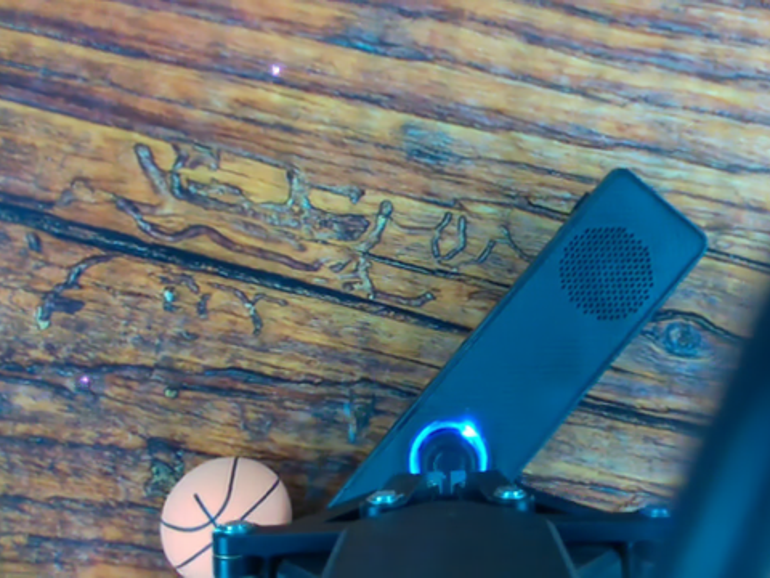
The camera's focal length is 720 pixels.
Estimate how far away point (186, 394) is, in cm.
38.0
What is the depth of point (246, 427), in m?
0.383
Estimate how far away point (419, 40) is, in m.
0.384
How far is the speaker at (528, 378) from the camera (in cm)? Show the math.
Physical size ≈ 5.8 cm
Edge pixels: (473, 332), (569, 412)
Size in pixels = √((569 - 473)² + (412 - 332)²) = 125 px
Distance from the camera = focal length · physical size / size in pixels = 720 · 5.8 / 125 = 33.4 cm
